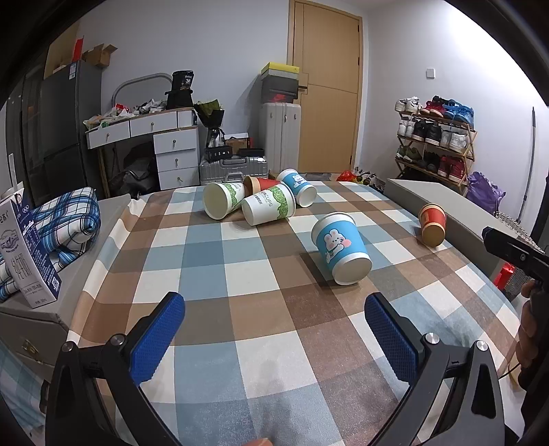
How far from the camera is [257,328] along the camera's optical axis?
20.4 cm

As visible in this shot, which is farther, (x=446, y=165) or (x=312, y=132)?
(x=312, y=132)

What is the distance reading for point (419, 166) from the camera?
4.090 ft

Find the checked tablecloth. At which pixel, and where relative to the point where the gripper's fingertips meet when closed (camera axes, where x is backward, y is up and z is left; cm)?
[240, 274], offset (-14.3, -1.8, 4.5)

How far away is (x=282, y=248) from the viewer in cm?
33.0

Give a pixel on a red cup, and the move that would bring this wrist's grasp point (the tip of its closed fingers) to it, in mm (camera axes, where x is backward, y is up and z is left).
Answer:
[432,225], offset (-198, 54, -309)

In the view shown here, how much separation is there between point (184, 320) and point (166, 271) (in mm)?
93

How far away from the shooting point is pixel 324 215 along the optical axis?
0.44m

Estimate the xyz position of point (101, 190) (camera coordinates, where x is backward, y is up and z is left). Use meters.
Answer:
(-1.374, 0.389, 1.536)

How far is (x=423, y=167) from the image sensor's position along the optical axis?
1.21 meters

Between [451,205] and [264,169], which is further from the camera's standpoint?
[264,169]

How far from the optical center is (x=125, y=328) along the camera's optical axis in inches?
6.97

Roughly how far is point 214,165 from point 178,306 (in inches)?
53.18

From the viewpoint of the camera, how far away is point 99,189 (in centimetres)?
136.0

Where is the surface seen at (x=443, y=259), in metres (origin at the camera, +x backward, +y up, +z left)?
(-0.313, -0.048, -0.328)

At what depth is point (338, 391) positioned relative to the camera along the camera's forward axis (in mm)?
143

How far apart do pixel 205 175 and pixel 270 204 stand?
1.12 metres

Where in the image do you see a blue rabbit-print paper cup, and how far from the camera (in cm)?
[341, 247], 24.8 cm

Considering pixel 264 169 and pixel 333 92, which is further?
pixel 333 92

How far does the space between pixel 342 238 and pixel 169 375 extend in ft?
0.81

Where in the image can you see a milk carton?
[26,254]
